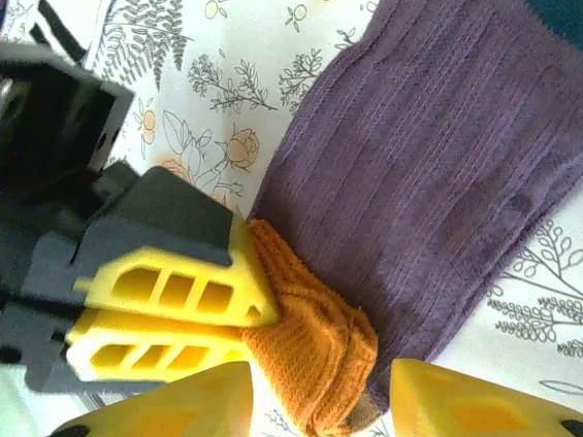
Determine the lateral and vertical displacement of the end effector required to align it with the purple sock at (439, 154) in the tool frame. Report lengths in centimetres.
Right by 3.6 centimetres, then up by 4.0 centimetres
What is the depth value of the purple sock at (439, 154) (centimetres)?
Roughly 12.2 centimetres
